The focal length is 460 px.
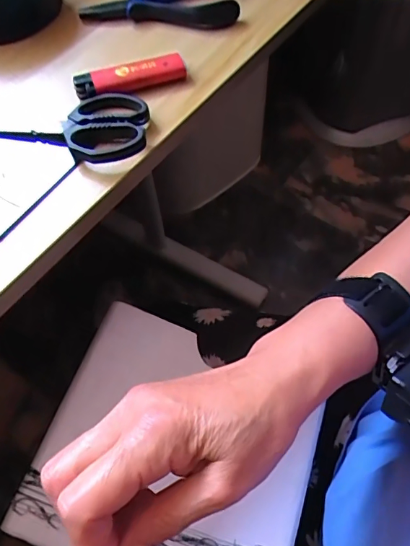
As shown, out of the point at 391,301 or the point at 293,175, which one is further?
the point at 293,175

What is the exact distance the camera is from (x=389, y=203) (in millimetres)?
1327

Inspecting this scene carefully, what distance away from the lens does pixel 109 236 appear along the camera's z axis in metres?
1.18

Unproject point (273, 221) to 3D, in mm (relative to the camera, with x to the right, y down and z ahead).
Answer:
(201, -150, 1337)

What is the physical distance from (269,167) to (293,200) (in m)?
0.12

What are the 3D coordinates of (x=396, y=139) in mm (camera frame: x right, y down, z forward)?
(629, -438, 1487)

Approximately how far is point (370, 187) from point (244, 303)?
0.59 metres

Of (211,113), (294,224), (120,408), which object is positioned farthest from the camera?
(294,224)

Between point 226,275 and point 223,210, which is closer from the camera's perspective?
point 226,275

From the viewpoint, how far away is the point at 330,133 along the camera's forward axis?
1478mm

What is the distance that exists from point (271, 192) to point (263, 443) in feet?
4.09

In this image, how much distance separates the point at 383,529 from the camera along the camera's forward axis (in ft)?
1.06

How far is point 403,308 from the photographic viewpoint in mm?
275

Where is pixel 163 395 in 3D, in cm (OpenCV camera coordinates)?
(-2.0, 5.9, 21.9)

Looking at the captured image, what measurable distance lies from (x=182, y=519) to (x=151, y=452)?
3.8cm

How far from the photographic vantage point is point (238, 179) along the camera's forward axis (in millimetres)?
1374

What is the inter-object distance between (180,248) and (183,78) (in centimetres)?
90.0

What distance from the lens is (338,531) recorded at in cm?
34.9

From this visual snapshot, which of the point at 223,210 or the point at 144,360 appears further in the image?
the point at 223,210

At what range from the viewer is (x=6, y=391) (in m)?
1.07

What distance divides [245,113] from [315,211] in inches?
14.24

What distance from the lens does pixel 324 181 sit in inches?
54.83

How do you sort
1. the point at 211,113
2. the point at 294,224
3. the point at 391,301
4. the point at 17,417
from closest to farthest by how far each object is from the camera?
the point at 391,301 < the point at 17,417 < the point at 211,113 < the point at 294,224
